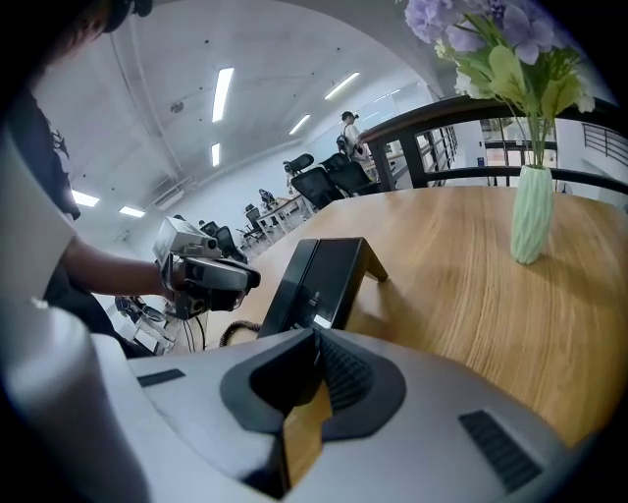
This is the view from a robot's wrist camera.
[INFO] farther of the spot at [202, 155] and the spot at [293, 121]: The spot at [293, 121]
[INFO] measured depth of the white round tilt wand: Not visible
